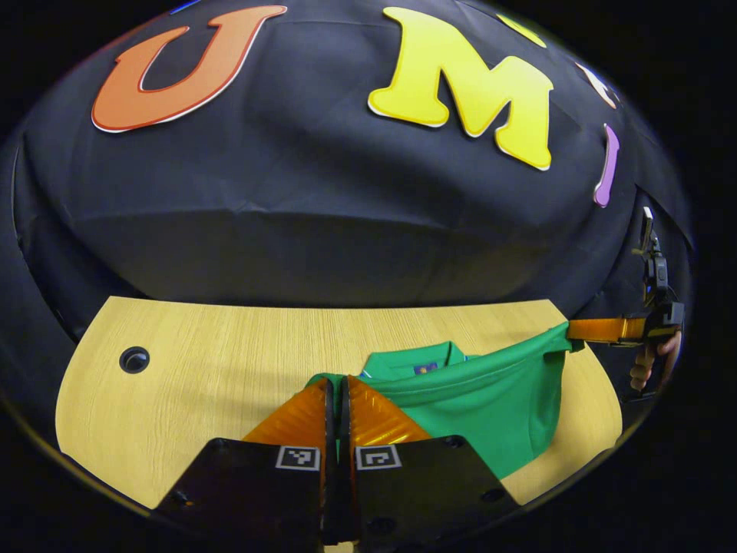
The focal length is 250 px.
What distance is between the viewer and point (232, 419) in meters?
0.20

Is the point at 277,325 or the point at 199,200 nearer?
the point at 199,200

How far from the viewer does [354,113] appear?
0.23 metres

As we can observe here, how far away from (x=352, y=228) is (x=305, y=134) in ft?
0.50

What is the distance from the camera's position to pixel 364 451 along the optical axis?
63mm

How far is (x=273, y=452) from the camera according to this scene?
0.06 metres

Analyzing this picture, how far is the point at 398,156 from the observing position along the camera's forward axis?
27.7cm

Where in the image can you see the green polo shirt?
(496,399)

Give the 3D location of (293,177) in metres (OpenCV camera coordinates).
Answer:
(-0.087, -0.138, 0.266)

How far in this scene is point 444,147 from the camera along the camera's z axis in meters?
0.28

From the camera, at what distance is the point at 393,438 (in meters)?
0.08

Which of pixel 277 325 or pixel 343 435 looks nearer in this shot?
pixel 343 435

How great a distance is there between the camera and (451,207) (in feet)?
1.10

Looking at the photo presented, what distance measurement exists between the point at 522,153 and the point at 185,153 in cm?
49.5

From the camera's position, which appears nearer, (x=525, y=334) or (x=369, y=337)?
(x=369, y=337)

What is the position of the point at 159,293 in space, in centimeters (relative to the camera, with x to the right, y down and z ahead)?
(-35.5, 3.1, 30.6)

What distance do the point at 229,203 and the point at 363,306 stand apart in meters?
0.28

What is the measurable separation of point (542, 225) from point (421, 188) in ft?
0.93

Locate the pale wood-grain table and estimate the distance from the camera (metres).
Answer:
(197, 368), 0.238 metres
